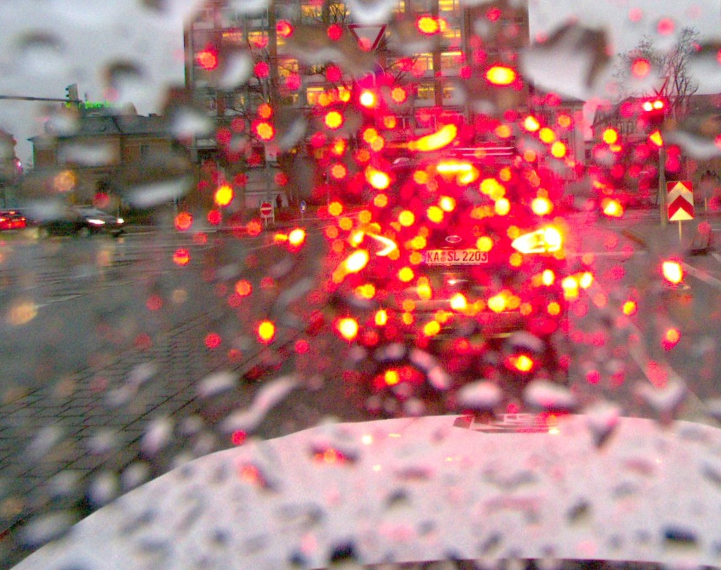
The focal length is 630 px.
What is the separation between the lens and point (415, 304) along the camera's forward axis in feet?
15.9

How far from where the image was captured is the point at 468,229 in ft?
15.8

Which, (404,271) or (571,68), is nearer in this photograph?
(404,271)

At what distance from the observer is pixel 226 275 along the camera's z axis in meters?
30.3

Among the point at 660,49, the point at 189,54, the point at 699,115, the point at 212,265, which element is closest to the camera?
the point at 660,49

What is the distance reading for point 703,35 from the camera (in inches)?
509

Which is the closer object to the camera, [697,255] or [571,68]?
[697,255]

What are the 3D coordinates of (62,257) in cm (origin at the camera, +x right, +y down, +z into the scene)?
(-2389, -280, 5962)

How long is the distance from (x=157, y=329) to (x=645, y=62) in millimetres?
12160

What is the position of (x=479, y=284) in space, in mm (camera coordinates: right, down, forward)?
(926, 8, 4801)

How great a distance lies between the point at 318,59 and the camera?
491 inches

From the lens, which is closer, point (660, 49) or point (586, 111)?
point (660, 49)

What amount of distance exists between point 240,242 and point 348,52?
18.8 metres

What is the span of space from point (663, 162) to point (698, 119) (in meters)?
1.05

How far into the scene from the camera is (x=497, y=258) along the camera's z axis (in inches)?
188

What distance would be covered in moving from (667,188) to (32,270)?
57.4 meters

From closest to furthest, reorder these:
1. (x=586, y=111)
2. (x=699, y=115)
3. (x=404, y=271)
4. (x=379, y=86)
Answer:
(x=404, y=271) → (x=379, y=86) → (x=699, y=115) → (x=586, y=111)

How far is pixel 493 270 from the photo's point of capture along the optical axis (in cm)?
475

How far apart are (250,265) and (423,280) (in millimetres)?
26167

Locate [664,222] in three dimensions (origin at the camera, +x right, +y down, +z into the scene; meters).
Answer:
(5.95, -1.10, 11.47)

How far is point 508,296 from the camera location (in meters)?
4.73

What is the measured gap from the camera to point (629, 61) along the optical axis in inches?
544

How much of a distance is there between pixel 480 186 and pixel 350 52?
8.72 m
